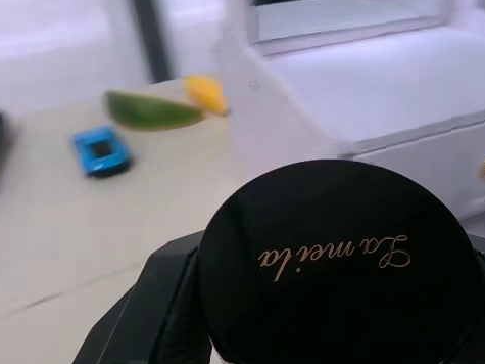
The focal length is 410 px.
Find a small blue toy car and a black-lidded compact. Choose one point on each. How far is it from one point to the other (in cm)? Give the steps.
Small blue toy car: pixel (102, 153), depth ≈ 38.7 cm
Black-lidded compact: pixel (336, 287), depth ≈ 6.9 cm
Difference in the image plane ≈ 19.7 cm
Depth difference = 38.7 − 6.9 = 31.8 cm
Total distance = √(difference in the image plane² + depth difference²) = √(19.7² + 31.8²) = 37.4 cm
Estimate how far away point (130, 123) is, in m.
0.477
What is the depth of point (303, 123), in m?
0.183
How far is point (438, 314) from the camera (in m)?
0.066
